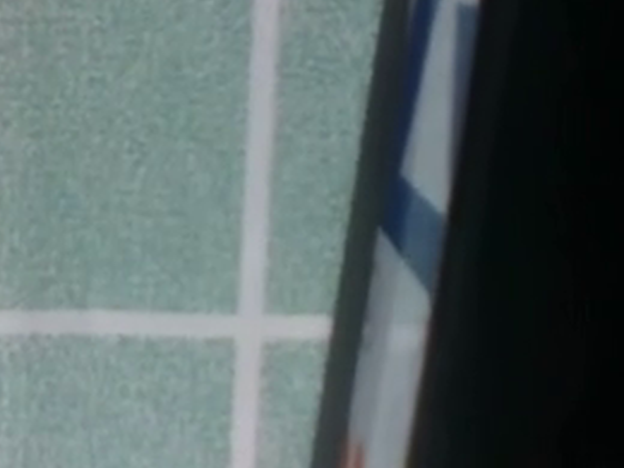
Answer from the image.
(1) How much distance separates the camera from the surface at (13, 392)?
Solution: Approx. 16.7 centimetres
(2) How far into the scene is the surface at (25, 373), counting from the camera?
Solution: Approx. 16.6 centimetres
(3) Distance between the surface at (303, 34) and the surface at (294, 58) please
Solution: Approx. 0.3 centimetres
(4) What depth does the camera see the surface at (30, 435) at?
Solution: Approx. 16.8 centimetres
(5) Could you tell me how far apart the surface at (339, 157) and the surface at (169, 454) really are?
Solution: Approx. 4.0 centimetres
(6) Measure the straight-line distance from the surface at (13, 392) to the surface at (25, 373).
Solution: Approx. 0.3 centimetres
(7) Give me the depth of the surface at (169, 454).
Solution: Approx. 17.0 centimetres
